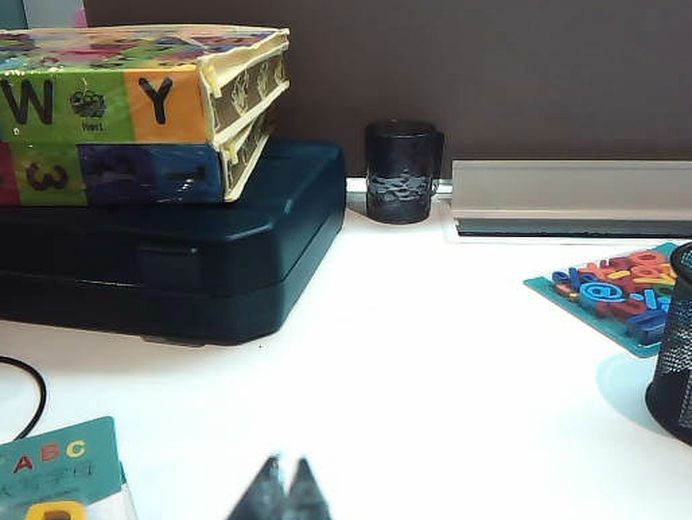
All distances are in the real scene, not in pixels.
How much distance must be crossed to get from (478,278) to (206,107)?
0.28 meters

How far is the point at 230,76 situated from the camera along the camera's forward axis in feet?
1.45

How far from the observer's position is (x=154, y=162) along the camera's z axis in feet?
1.47

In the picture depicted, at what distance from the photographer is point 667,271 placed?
0.53 meters

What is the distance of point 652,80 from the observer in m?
0.67

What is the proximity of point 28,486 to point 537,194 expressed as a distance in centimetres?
57.5

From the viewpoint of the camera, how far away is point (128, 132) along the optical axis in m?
0.42

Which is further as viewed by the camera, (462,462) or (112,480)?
(462,462)

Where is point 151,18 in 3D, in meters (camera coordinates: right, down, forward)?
(-0.216, -0.268, 0.671)

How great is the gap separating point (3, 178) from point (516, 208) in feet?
1.69

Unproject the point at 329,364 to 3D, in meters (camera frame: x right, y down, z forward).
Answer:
(-0.012, 0.073, 0.432)

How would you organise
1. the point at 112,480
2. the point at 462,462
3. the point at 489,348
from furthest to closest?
the point at 489,348 > the point at 462,462 > the point at 112,480

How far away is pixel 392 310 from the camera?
49.7 cm

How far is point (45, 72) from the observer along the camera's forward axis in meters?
0.41

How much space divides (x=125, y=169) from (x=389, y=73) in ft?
1.12

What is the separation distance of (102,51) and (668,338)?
18.35 inches

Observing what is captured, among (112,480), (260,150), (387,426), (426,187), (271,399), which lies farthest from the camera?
(426,187)

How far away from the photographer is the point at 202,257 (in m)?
0.42

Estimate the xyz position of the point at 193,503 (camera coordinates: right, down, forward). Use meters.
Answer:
(-0.079, 0.125, 0.322)

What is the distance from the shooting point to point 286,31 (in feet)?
2.02

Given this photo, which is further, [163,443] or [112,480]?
[163,443]

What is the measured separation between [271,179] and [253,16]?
24.7cm

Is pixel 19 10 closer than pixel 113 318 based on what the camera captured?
No
